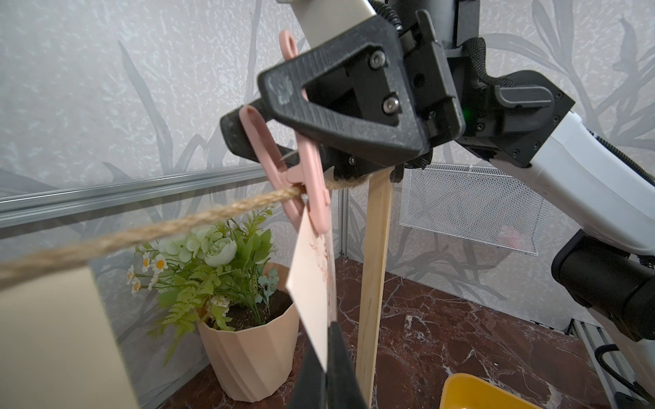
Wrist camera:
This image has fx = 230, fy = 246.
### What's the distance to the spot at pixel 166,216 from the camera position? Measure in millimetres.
437 millimeters

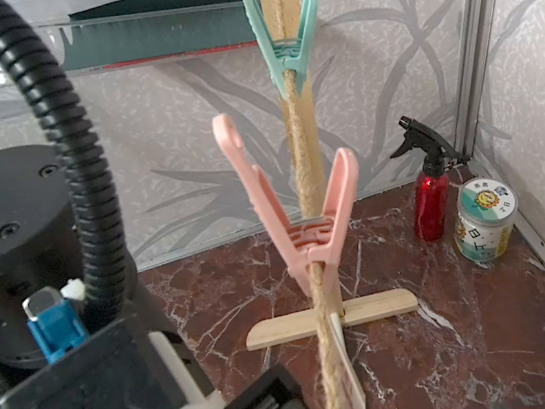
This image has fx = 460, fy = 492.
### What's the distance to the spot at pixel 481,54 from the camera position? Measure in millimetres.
670 millimeters

